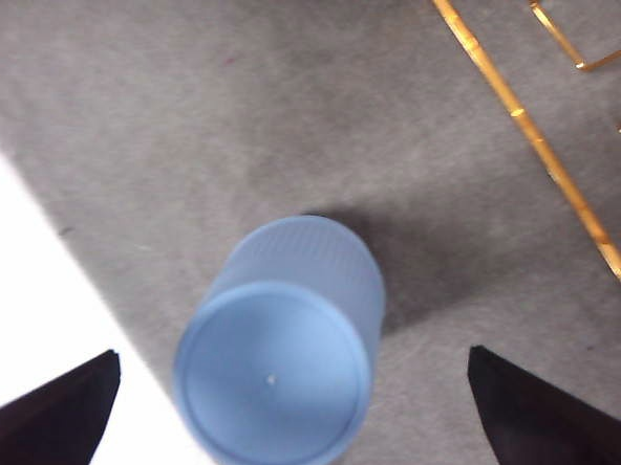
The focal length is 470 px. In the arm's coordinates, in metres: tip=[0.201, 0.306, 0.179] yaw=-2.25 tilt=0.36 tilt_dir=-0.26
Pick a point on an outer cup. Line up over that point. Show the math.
Outer cup: pixel (277, 353)
Spot straight below the gripper: (302, 353)
Gap right in the image ≈ -0.008 m
Gap up in the image ≈ -0.001 m
Image right, in the arm's axes = (cos(yaw), sin(yaw)) = (cos(-2.25), sin(-2.25)) = (-0.628, -0.778)
Image up, in the arm's axes = (-sin(yaw), cos(yaw)) = (0.778, -0.628)
Move = gap right × image right + gap up × image up = -0.008 × (-0.628, -0.778) + (-0.001) × (0.778, -0.628) = (0.004, 0.007) m
New position = tip + move = (0.201, 0.306) + (0.004, 0.007) = (0.205, 0.313) m
Distance to move = √(0.004² + 0.007²) = 0.008 m
Lined up before the move (within 0.02 m)? 0.008 < 0.02, so yes
